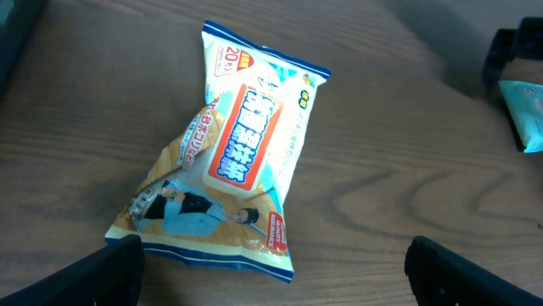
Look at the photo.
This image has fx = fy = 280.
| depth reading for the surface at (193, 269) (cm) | 21.4 |
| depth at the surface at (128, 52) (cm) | 28.1 |
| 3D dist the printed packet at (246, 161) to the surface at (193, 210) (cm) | 5.6 |
